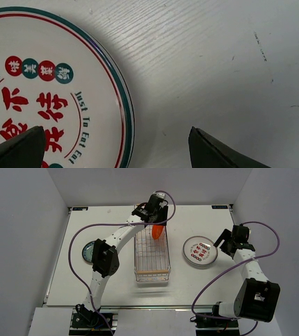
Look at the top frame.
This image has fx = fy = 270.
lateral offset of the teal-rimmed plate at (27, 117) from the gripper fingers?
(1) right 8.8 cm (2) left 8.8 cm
(2) left 8.8 cm

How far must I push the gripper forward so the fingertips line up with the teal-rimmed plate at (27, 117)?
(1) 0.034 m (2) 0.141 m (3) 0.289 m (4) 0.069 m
(4) 0.069 m

